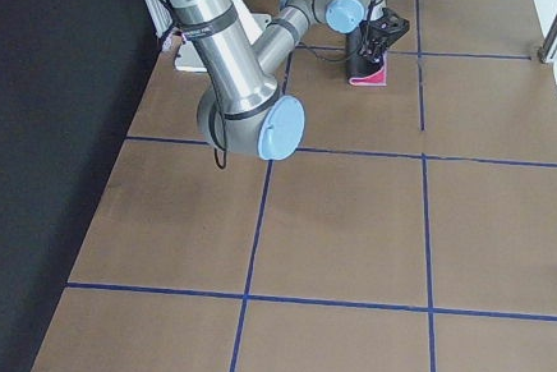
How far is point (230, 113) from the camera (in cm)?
79.8
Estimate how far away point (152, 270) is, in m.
1.057
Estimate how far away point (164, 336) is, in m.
0.973
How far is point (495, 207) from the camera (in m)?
1.149
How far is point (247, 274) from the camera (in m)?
1.050
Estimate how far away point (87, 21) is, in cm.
118.9
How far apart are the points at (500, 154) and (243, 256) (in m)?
0.705
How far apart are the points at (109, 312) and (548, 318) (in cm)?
93.1
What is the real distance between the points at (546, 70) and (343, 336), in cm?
98.7
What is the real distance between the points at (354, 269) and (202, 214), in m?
0.389
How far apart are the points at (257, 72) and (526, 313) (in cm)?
74.6
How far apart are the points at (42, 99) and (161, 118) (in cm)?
31.6
